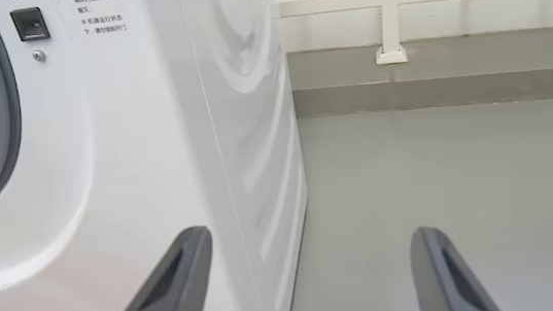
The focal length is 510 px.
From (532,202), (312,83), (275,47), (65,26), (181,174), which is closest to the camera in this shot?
(65,26)

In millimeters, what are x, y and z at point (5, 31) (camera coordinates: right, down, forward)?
(-197, -89, 381)

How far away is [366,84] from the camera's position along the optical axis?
3.965 ft

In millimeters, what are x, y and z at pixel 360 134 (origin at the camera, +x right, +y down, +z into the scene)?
(188, -47, 1150)

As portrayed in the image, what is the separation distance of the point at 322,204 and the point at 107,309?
51.6cm

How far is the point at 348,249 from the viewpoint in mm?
819

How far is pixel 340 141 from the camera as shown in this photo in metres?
1.138

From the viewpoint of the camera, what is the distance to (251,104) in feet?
1.888

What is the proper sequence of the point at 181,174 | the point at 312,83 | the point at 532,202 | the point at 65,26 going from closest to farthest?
the point at 65,26 < the point at 181,174 < the point at 532,202 < the point at 312,83

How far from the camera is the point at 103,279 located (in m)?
0.471

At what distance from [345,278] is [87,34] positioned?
1.779 feet

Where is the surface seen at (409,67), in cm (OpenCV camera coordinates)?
(32.2, -21.4, 125.3)

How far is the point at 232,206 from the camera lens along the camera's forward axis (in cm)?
47.6

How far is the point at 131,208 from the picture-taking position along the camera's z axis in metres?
0.422

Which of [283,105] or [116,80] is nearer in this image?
[116,80]

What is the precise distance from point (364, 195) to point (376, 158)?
133 mm

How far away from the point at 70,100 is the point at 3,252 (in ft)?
0.665

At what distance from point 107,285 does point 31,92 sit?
18.9 cm

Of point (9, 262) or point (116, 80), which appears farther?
point (9, 262)

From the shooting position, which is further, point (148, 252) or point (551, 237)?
point (551, 237)

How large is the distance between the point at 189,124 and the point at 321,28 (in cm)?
105.0

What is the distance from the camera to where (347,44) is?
4.557 feet

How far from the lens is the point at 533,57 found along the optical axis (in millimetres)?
1193
